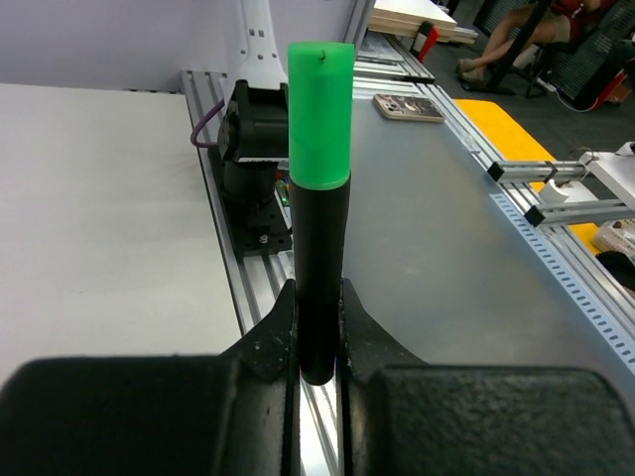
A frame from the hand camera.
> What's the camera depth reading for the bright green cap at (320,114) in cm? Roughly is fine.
9
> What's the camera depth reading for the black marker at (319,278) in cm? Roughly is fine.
11
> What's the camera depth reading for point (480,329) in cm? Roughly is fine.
47
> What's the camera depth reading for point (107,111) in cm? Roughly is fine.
55
